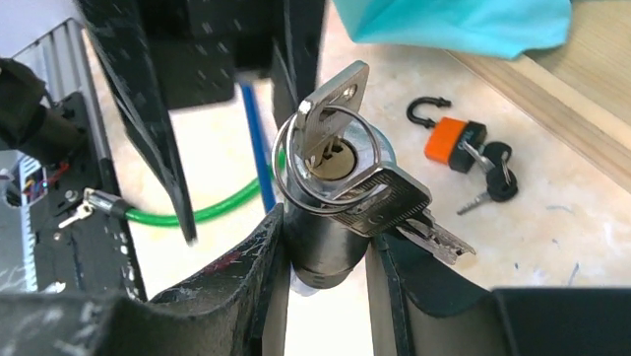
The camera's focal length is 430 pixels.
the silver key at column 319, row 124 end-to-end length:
0.026 metres
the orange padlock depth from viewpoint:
0.379 metres
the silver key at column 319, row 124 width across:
0.012 metres
